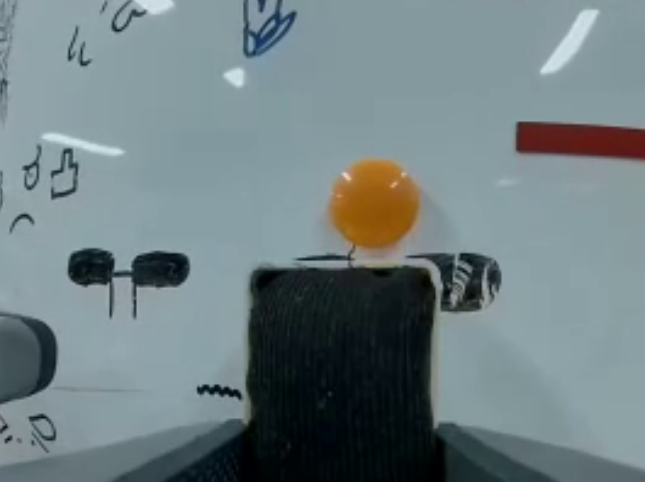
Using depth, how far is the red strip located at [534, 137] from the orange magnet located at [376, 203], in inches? Approx. 2.3 in.
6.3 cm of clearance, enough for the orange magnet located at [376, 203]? Yes.
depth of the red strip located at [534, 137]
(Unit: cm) Approx. 11.3 cm.
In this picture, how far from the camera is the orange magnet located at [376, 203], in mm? Approx. 118 mm.
